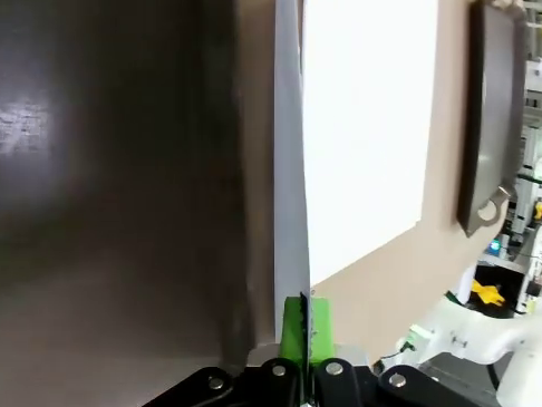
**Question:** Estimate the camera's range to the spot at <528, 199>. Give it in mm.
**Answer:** The camera is 1935 mm from the spot at <528, 199>.

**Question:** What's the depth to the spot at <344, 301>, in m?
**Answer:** That's 0.42 m.

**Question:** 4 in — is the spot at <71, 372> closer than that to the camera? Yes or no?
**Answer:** No

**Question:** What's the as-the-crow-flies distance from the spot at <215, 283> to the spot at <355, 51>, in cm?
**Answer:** It's about 22 cm.

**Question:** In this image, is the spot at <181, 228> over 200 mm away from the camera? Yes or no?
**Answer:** Yes

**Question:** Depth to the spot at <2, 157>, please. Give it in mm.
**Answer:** About 164 mm.

